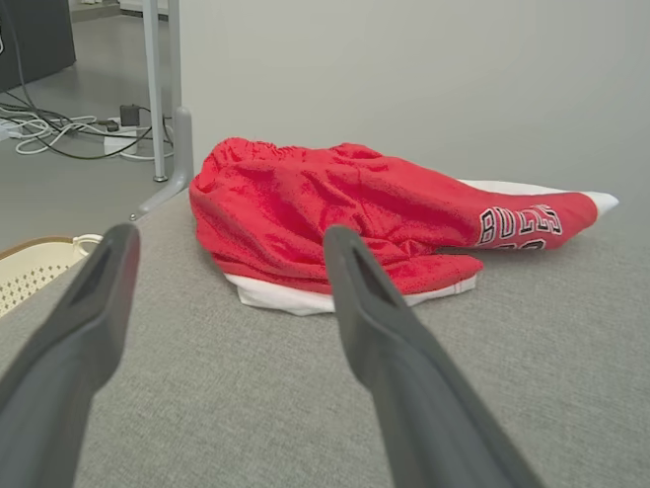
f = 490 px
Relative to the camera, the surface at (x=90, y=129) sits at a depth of one thousand three hundred thirty-nine millimetres.
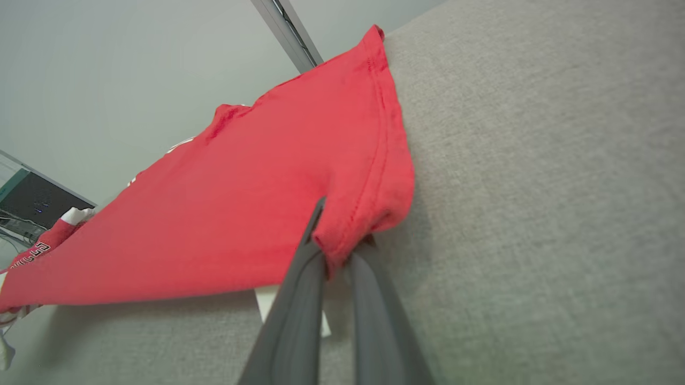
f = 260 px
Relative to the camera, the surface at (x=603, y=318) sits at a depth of eighty millimetres.
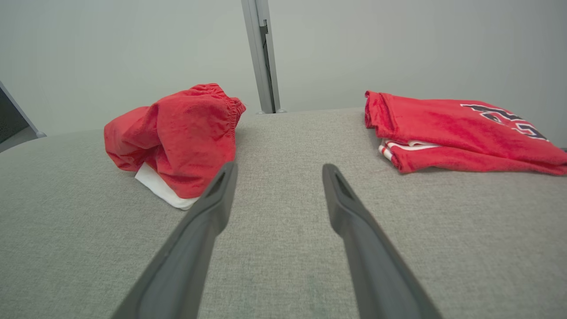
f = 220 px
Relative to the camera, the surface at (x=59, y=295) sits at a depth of one hundred sixty-six millimetres.
